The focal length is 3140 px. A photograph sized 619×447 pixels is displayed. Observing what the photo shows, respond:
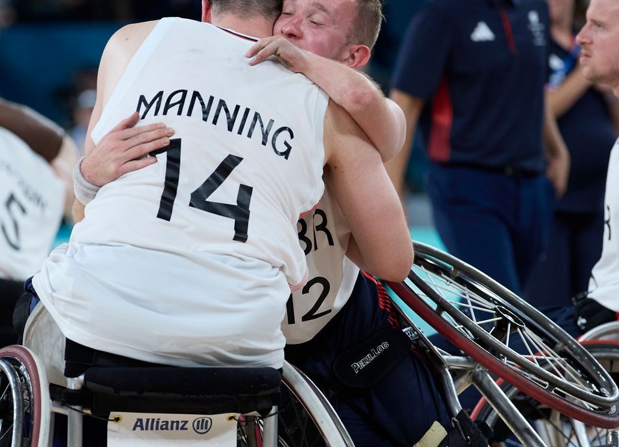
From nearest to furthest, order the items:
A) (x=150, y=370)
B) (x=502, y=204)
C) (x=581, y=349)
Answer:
(x=150, y=370) → (x=581, y=349) → (x=502, y=204)

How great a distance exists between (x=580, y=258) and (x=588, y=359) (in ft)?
16.8

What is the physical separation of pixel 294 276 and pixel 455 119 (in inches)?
192

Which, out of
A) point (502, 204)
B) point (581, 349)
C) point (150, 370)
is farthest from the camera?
point (502, 204)

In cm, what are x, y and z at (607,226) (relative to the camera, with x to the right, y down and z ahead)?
(81, 1, 857)

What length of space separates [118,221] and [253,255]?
0.27 m

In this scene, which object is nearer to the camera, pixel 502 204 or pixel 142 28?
pixel 142 28

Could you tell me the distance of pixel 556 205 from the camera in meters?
12.2

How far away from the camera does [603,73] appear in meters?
8.50

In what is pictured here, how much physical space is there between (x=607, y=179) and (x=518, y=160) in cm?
232

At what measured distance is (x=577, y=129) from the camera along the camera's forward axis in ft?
42.0

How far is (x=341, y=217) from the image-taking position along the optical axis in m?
6.68

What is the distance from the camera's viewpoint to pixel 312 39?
21.9ft

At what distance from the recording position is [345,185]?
6376 mm

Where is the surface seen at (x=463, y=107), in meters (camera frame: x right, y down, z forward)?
(0.54, -0.41, 11.08)

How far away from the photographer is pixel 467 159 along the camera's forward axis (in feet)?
36.2

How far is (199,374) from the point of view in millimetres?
5841

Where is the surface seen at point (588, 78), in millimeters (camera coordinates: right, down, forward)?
(766, -397, 8614)

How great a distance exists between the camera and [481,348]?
21.6 feet

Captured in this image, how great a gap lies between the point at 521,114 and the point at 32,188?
1752mm

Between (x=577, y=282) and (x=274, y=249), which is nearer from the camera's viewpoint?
(x=274, y=249)

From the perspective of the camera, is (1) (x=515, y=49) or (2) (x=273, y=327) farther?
(1) (x=515, y=49)

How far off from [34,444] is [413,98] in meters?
5.48
